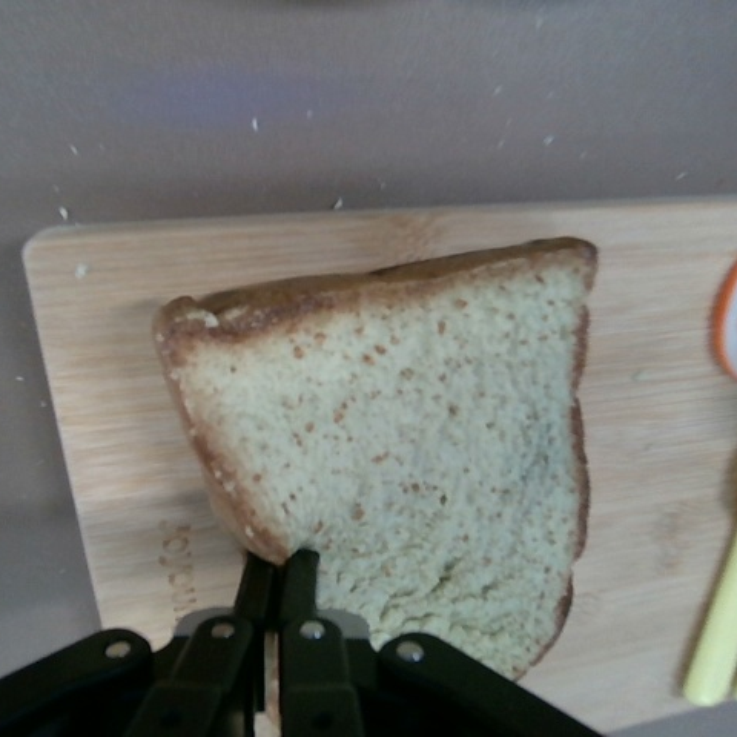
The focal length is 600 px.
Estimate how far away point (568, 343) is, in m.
0.163
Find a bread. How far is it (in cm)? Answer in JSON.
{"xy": [380, 418], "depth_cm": 15.1}
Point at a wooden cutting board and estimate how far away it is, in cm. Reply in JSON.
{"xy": [674, 430], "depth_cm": 20.9}
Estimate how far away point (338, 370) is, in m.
0.145
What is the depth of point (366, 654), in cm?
11.5
